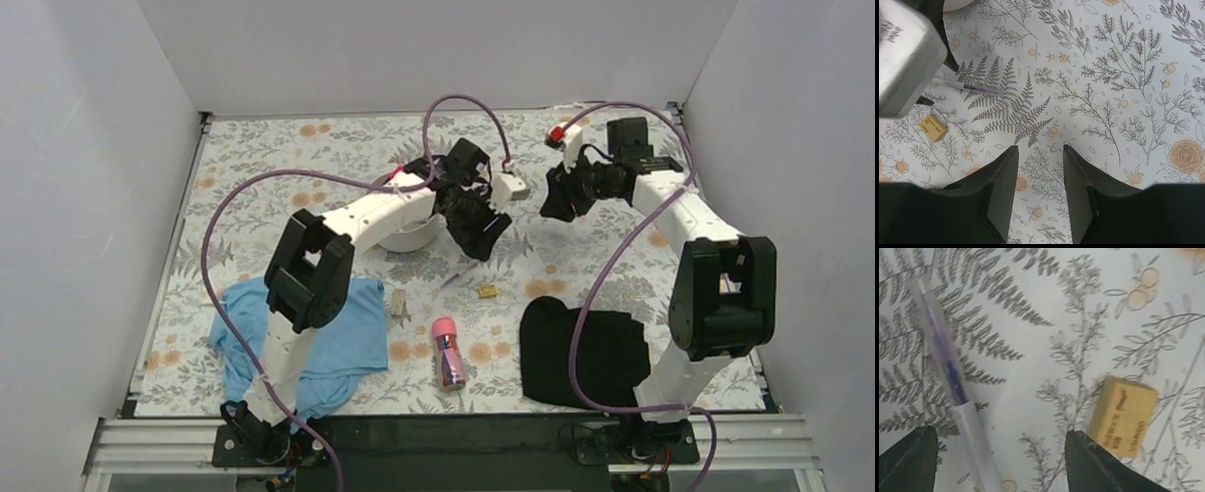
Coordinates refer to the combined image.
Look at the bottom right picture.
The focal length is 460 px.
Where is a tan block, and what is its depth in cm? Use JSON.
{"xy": [1125, 416], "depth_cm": 19.7}
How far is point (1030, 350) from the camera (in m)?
0.194
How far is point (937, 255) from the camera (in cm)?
17.6
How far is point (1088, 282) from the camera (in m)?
0.190
